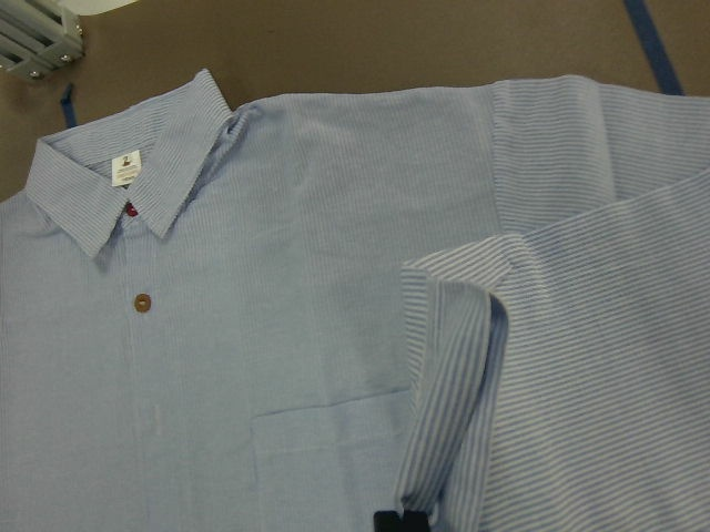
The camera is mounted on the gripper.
What's the depth of the spot at (73, 344) in this frame? (in centimeters)
=> 37.1 cm
Do you see a cuff anywhere?
=> Yes
